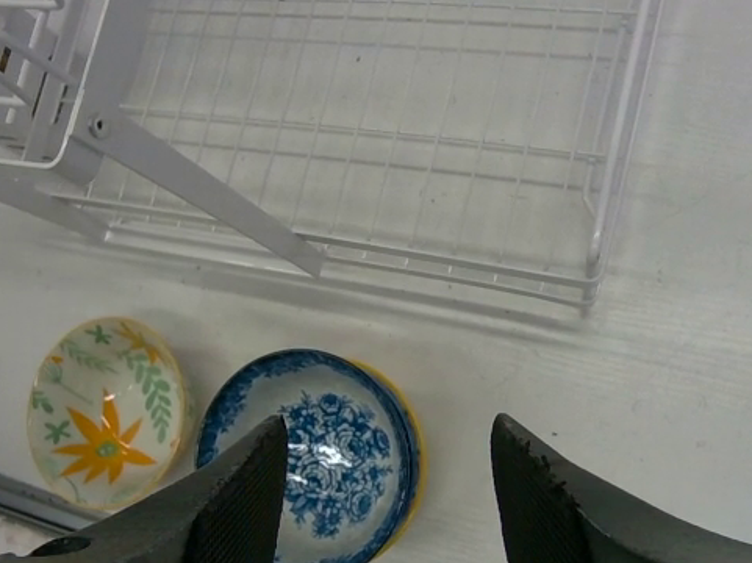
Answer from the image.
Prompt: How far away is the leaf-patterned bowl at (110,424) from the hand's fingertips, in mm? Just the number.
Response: 346

